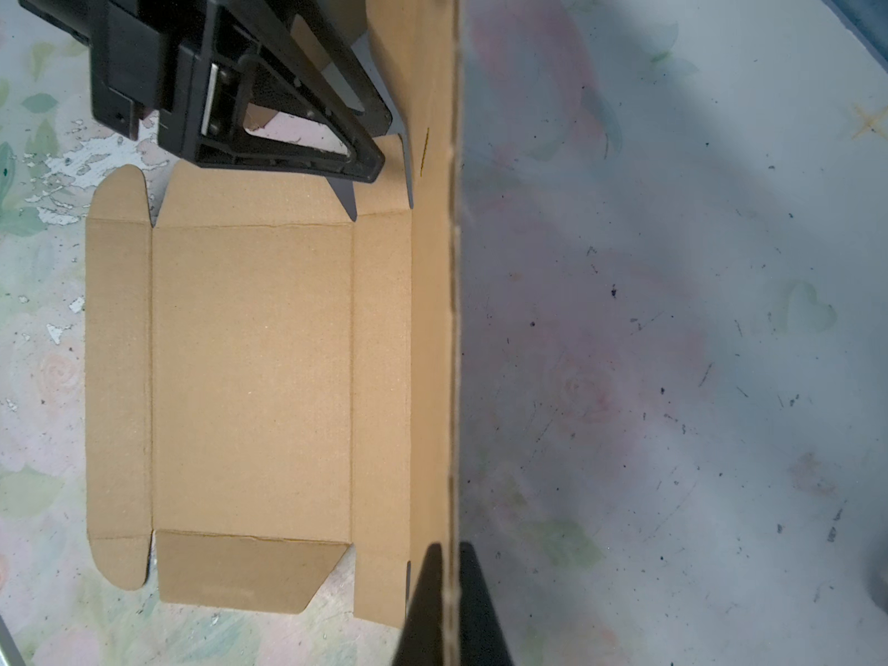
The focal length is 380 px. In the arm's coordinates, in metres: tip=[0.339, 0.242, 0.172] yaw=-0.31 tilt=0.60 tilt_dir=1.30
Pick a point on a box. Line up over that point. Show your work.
Box: pixel (271, 317)
Spot straight below the gripper: (447, 462)
Error right in the image ≈ -0.116 m
Error up in the image ≈ 0.089 m
Image right, in the arm's axes = (cos(yaw), sin(yaw)) = (cos(-0.31), sin(-0.31)) = (0.952, -0.305)
Image up, in the arm's axes = (-sin(yaw), cos(yaw)) = (0.305, 0.952)
Move = error right × image right + error up × image up = -0.116 × (0.952, -0.305) + 0.089 × (0.305, 0.952) = (-0.083, 0.120) m
Goal = tip + move = (0.339, 0.242) + (-0.083, 0.120) = (0.256, 0.362) m
Distance to move = √((-0.083)² + 0.120²) = 0.146 m
Already lined up (within 0.02 m)? 0.146 ≥ 0.02, so no
